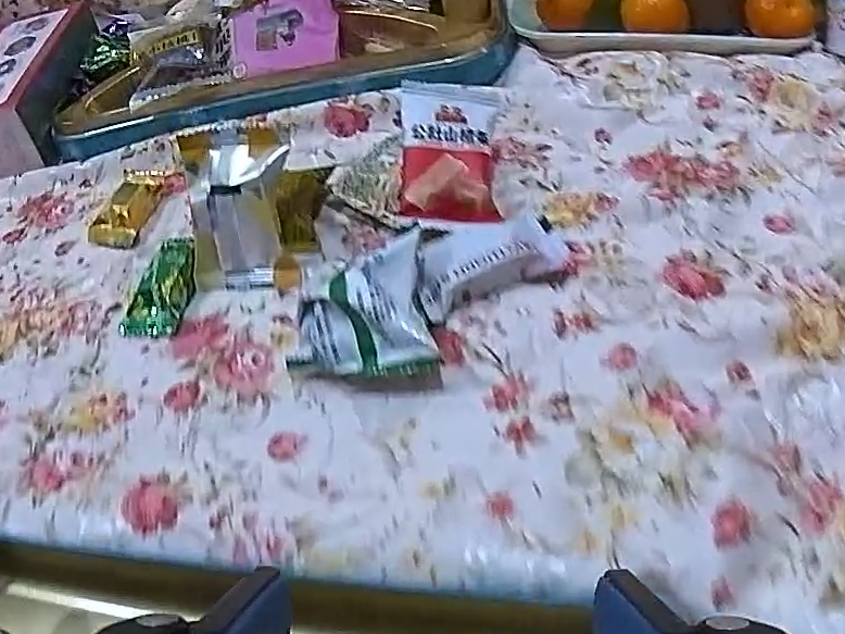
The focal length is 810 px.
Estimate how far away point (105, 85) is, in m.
0.473
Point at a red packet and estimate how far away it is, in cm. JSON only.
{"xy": [449, 156], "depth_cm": 36.5}
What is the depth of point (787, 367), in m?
0.282
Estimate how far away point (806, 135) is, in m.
0.376
